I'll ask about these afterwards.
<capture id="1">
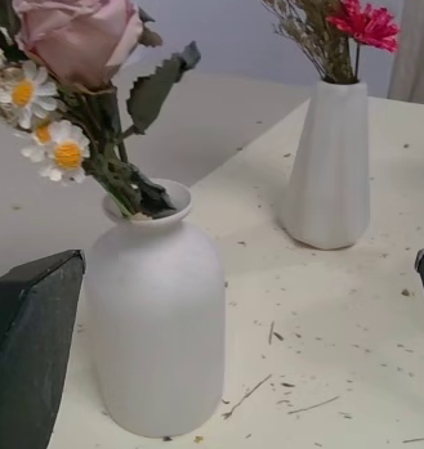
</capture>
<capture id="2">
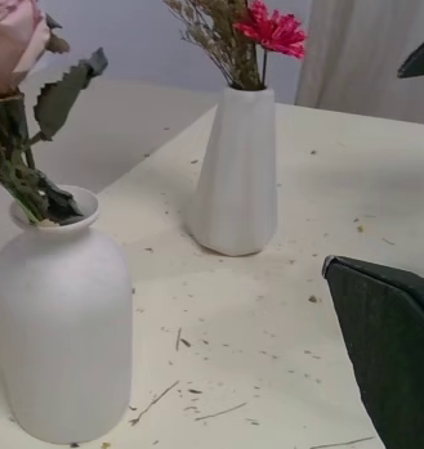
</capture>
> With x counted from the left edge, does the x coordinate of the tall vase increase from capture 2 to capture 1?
yes
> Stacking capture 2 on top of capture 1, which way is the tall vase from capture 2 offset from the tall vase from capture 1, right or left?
left
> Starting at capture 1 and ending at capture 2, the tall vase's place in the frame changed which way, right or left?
left
